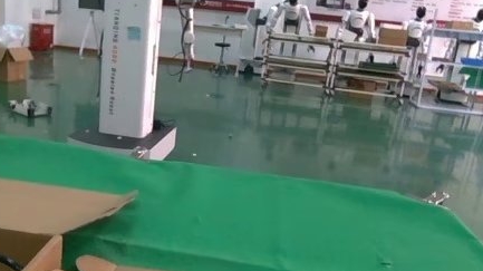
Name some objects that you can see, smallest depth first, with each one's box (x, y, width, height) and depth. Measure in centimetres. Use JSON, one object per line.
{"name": "white humanoid robot", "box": [404, 7, 25, 71], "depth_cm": 560.6}
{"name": "metal rack", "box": [261, 32, 76, 63], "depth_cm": 636.4}
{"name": "red box", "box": [29, 23, 26, 28], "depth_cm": 692.9}

